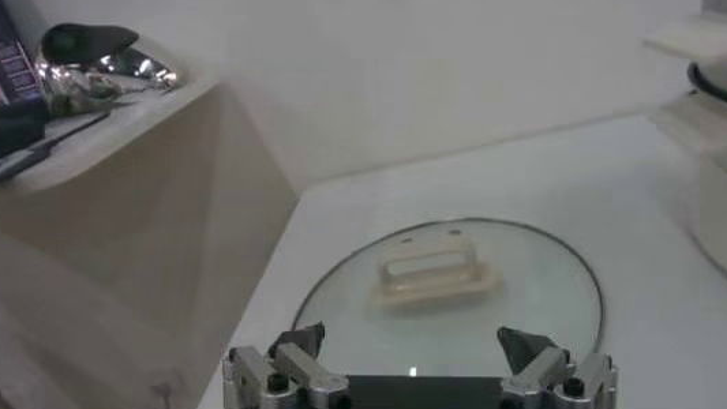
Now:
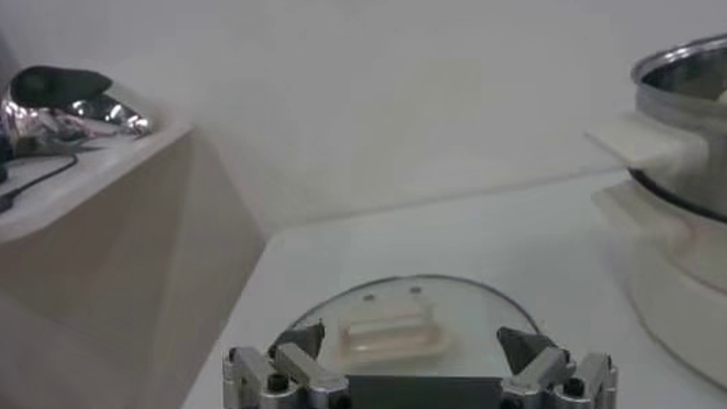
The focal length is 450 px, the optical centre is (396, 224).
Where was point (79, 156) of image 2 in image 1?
[111, 110]
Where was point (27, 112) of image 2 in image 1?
[60, 73]
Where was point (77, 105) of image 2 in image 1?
[106, 60]
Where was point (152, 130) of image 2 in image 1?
[180, 83]
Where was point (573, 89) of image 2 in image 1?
[619, 17]
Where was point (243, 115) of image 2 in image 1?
[270, 65]
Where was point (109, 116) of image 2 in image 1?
[139, 71]
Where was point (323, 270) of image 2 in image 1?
[359, 220]
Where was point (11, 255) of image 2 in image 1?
[57, 220]
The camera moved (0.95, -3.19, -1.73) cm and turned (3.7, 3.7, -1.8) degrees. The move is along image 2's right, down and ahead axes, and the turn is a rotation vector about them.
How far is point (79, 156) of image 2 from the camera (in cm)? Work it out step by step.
In image 1: (111, 110)
Lens distortion: small
Corrected for the turn = (111, 110) rotated by (-3.7, -3.7, 1.8) degrees = (77, 127)
Shift in y = 127 - 156 = -29 px
Pixels from centre = 127 - 224 = -97 px
Depth = (focal length · move down - pixels from centre · move ahead) / shift = (450 · (-3.19) - (-97) · (-1.73)) / (-29) = (-1435.5 - 167.81) / (-29) = -1603.31 / (-29) = 55.3 cm
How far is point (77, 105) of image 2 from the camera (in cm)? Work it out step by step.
In image 1: (106, 60)
Lens distortion: small
Corrected for the turn = (106, 60) rotated by (-3.7, -3.7, 1.8) degrees = (75, 76)
Shift in y = 76 - 105 = -29 px
Pixels from centre = 76 - 224 = -148 px
Depth = (focal length · move down - pixels from centre · move ahead) / shift = (450 · (-3.19) - (-148) · (-1.73)) / (-29) = (-1435.5 - 256.04) / (-29) = -1691.54 / (-29) = 58.3 cm
